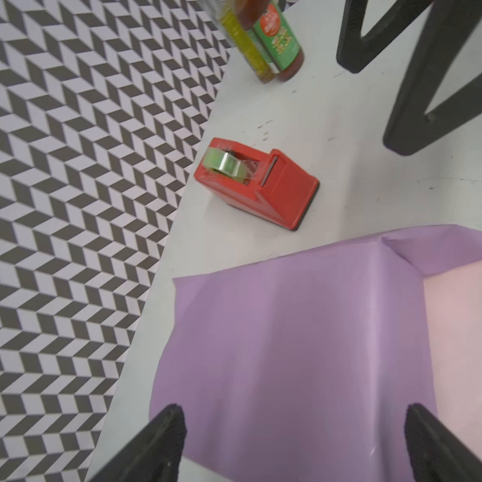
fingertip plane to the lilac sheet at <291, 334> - 6.6 cm
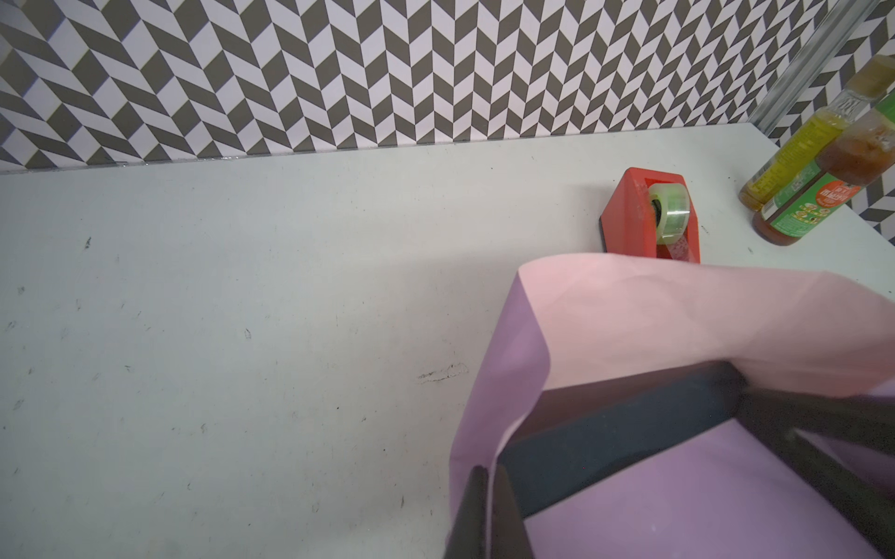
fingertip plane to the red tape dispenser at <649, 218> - 20.9 cm
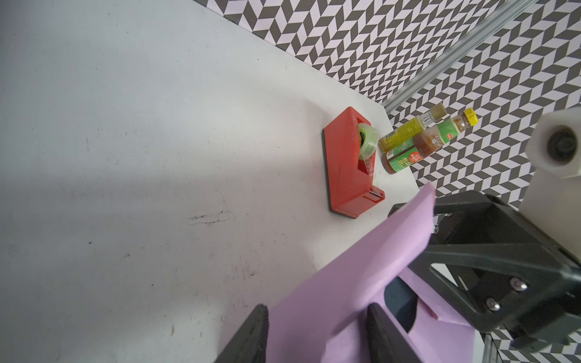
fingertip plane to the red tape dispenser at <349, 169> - 21.7 cm
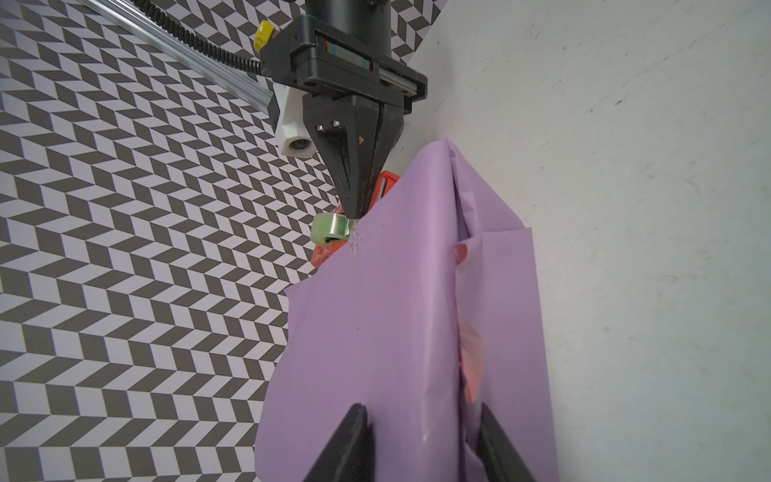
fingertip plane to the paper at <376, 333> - 2.6 cm
